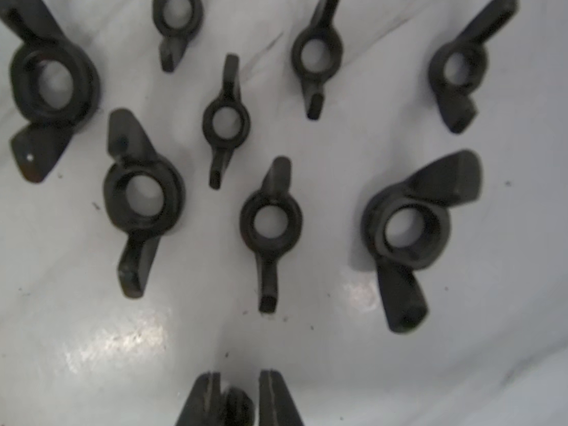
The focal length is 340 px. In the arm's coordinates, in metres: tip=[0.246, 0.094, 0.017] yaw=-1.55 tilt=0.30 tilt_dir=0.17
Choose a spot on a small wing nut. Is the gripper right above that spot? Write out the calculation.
Small wing nut: pixel (235, 412)
Spot straight below the gripper: (246, 376)
Gap right in the picture ≈ -0.002 m
Gap up in the picture ≈ -0.008 m
Picture right, in the arm's axes = (cos(yaw), sin(yaw)) = (cos(-1.55), sin(-1.55)) = (0.021, -1.000)
Picture up, in the arm's axes = (-sin(yaw), cos(yaw)) = (1.000, 0.021)
Move = gap right · picture right + gap up · picture up = -0.002 · (0.021, -1.000) + (-0.008) · (1.000, 0.021) = (-0.008, 0.002) m
Goal = tip + move = (0.246, 0.094) + (-0.008, 0.002) = (0.238, 0.096) m
Distance to move = √((-0.008)² + 0.002²) = 0.008 m
Lined up (within 0.02 m)? 0.008 < 0.02, so yes
